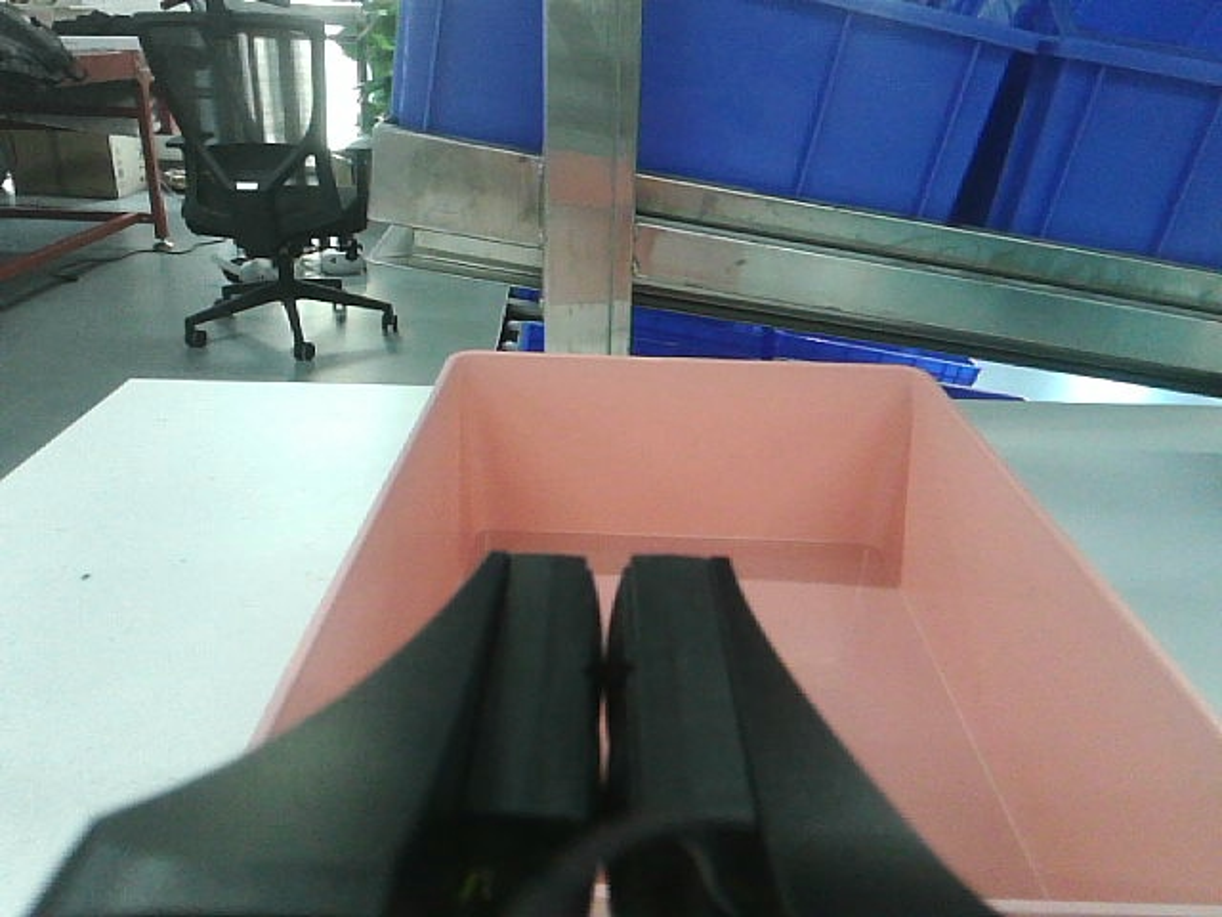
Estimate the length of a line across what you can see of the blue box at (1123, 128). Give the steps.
Actual size ≈ 14.5 cm
Edges: (1103, 247), (1137, 47)
Size in the image = √((1137 − 1103)² + (247 − 47)²) = 203 px
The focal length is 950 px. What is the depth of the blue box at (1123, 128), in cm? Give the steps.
Depth = focal length × actual size / size in the image = 950 × 14.5 / 203 = 67.9 cm
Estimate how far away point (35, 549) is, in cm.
47.4
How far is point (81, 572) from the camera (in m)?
0.457
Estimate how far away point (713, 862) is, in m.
0.068
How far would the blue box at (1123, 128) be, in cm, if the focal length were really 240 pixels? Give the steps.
Depth = focal length × actual size / size in the image = 240 × 14.5 / 203 = 17.1 cm
